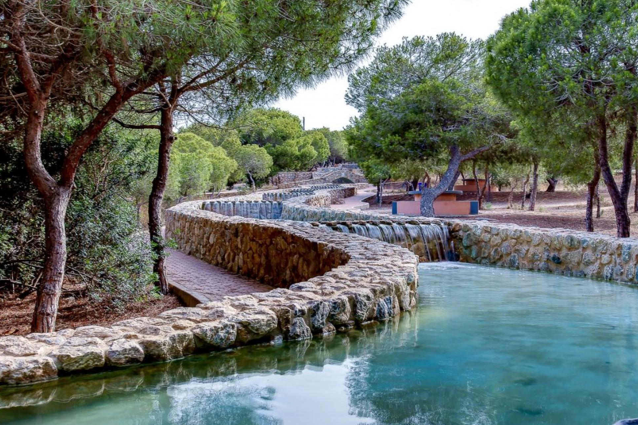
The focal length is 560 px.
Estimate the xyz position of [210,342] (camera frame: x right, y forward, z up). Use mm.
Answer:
(-906, 4793, -1086)

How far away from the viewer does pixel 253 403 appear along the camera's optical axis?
393 cm

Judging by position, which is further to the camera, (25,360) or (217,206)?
(217,206)

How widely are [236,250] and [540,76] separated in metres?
7.14

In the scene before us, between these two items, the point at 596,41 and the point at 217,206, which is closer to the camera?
the point at 596,41

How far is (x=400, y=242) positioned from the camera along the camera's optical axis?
11.3 m

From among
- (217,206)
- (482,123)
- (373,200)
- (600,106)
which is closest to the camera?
(600,106)

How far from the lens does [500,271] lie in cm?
966

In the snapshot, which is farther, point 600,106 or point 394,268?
point 600,106

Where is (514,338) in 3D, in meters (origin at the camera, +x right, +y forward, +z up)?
(1.92, 5.43, -1.24)

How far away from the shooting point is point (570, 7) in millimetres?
11050

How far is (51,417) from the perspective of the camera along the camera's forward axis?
11.9 feet

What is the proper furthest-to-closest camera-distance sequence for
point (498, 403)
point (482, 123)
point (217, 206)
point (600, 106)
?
point (217, 206) → point (482, 123) → point (600, 106) → point (498, 403)

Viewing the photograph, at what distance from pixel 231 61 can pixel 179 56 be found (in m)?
1.45

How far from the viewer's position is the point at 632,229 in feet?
51.3

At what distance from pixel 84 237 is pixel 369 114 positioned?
1364 centimetres

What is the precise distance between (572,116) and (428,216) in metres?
7.27

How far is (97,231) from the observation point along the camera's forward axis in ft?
25.1

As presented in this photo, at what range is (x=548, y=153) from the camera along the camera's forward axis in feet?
49.4

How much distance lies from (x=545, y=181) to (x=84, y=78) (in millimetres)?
37223

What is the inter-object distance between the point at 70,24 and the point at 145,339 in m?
3.08

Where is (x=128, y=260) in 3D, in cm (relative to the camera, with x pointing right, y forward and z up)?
(-259, 780, -64)

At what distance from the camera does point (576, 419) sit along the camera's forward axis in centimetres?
350
